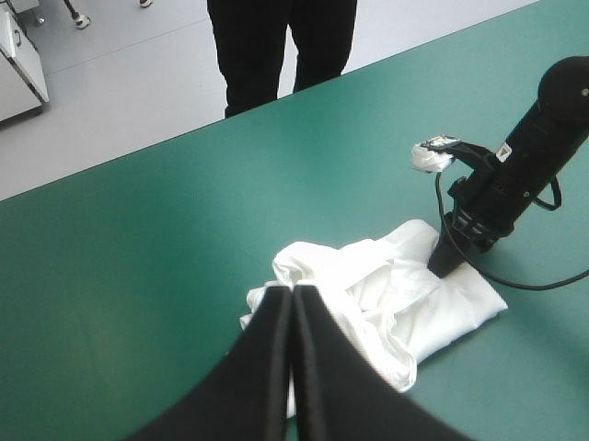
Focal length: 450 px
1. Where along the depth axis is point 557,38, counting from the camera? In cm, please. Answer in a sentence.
Point 557,38 appears at a camera distance of 72.8 cm.
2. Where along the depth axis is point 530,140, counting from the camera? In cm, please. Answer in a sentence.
Point 530,140 appears at a camera distance of 39.6 cm.
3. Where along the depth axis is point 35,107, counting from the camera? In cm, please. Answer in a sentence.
Point 35,107 appears at a camera distance of 221.0 cm.
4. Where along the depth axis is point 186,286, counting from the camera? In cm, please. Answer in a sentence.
Point 186,286 appears at a camera distance of 56.9 cm.
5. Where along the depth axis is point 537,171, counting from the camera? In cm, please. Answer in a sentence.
Point 537,171 appears at a camera distance of 40.6 cm.
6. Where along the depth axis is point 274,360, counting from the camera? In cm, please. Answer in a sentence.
Point 274,360 appears at a camera distance of 8.1 cm.
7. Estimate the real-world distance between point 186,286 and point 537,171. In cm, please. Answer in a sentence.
The distance from point 186,286 to point 537,171 is 40.7 cm.
